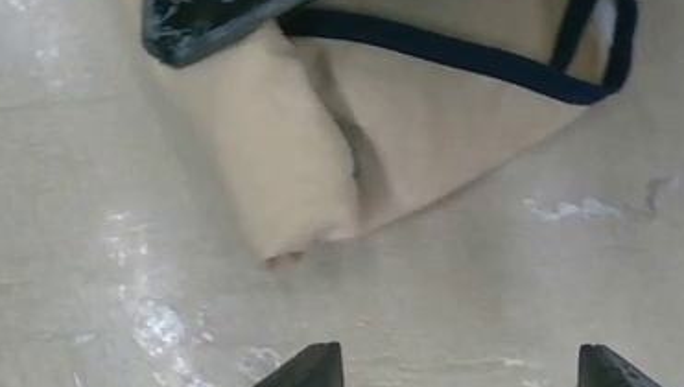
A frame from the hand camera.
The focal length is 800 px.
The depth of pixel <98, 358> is 25.1 cm.
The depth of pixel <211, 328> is 24.8 cm.
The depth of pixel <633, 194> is 23.7 cm.
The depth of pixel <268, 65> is 22.3 cm.
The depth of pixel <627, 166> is 23.7 cm.
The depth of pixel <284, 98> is 22.5 cm.
